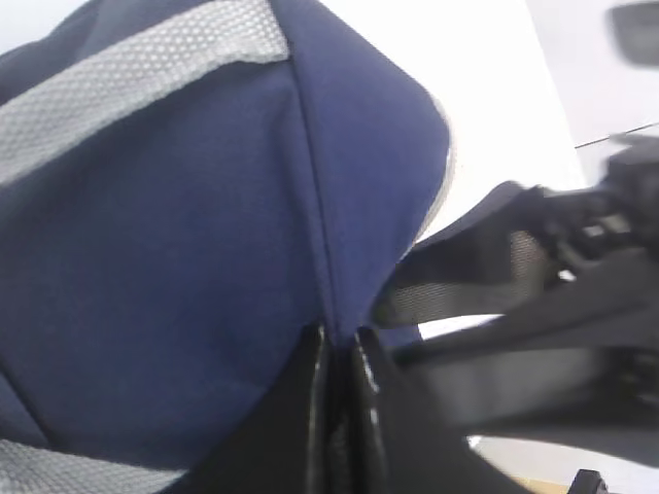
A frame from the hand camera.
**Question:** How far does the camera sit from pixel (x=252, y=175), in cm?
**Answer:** ~12.1 cm

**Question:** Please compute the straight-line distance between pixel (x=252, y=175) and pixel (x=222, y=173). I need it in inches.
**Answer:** ~0.3 in

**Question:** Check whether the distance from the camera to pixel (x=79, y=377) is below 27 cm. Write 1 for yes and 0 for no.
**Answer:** 1

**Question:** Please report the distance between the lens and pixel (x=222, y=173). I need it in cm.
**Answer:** ~12.1 cm

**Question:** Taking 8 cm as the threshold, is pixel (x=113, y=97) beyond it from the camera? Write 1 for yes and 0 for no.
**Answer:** 1

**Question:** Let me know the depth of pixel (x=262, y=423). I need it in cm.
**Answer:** ~7.8 cm

